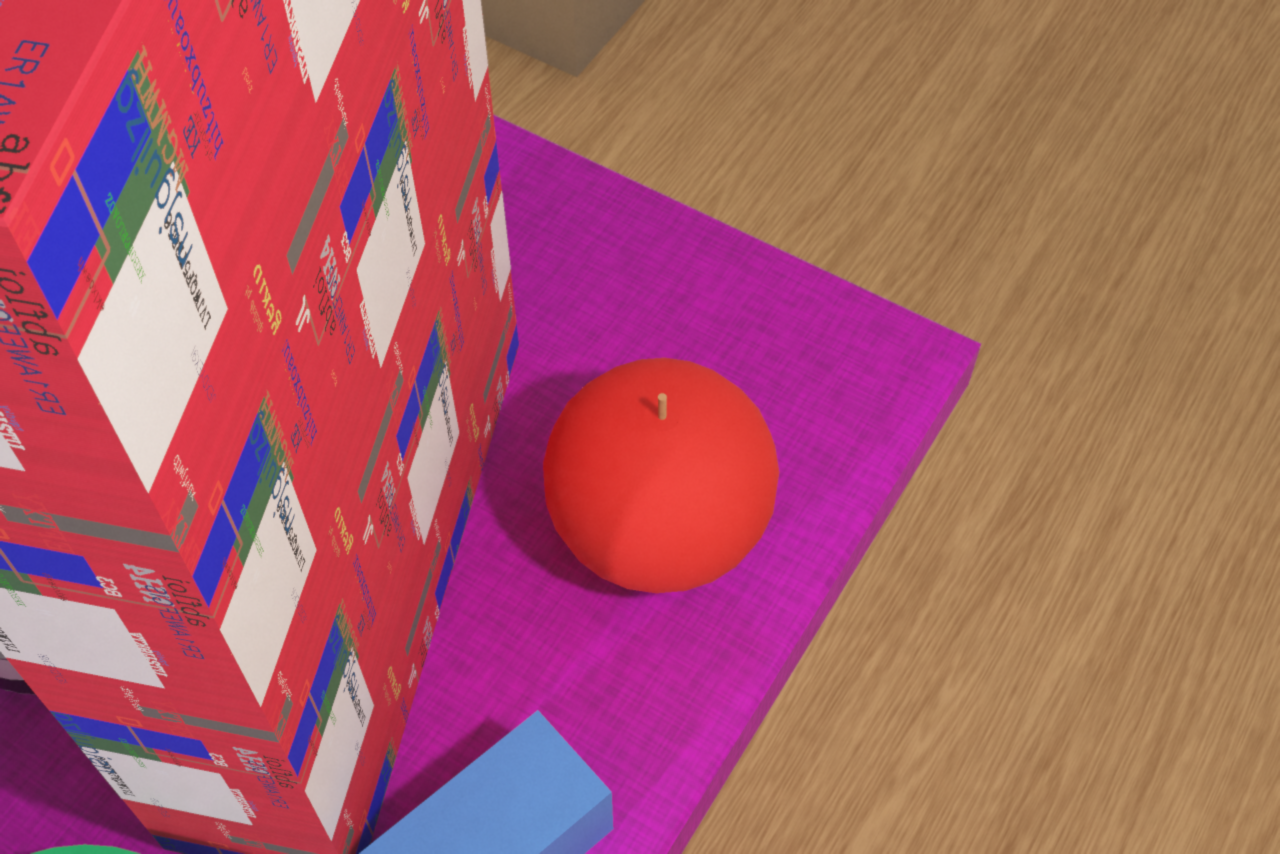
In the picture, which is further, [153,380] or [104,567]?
[104,567]

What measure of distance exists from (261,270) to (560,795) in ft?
0.653

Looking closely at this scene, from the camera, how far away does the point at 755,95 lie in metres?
1.837

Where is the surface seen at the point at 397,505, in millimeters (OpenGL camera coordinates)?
(-66, -21, -425)

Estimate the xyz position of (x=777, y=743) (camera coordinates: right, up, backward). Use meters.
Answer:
(0.123, -0.284, -1.407)

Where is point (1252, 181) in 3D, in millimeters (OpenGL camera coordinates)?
(690, 276, -1765)

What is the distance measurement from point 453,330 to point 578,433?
0.158ft

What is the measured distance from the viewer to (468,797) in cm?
43.5

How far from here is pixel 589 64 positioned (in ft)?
6.116

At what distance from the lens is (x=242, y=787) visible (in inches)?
15.40

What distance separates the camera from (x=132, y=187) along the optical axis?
236 millimetres

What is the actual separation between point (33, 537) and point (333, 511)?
9.0 centimetres

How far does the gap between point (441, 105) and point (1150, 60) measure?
1.647 meters

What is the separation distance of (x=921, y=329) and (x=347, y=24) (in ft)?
0.965

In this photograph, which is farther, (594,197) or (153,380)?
(594,197)

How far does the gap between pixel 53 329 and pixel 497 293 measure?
28.7 cm

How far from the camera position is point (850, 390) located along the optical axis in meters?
0.547

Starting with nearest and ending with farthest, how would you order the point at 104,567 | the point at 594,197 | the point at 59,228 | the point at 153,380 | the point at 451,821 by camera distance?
the point at 59,228
the point at 153,380
the point at 104,567
the point at 451,821
the point at 594,197

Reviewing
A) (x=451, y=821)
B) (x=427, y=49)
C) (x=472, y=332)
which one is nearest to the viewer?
(x=427, y=49)

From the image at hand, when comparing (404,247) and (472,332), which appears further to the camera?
(472,332)

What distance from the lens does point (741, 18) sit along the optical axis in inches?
75.04

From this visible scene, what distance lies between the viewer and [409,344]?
40.9cm

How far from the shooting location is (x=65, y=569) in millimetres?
296
